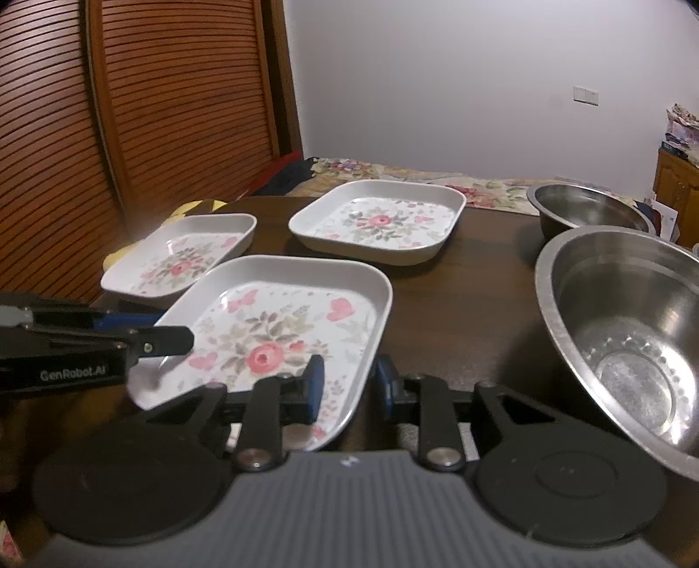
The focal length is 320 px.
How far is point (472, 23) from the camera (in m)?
1.37
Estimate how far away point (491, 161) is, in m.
1.87
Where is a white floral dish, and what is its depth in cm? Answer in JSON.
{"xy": [401, 223], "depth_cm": 30.8}
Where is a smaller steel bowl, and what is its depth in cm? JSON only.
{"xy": [566, 206], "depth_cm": 27.6}
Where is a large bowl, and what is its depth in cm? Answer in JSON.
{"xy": [617, 294], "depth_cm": 16.2}
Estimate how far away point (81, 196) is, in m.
0.57
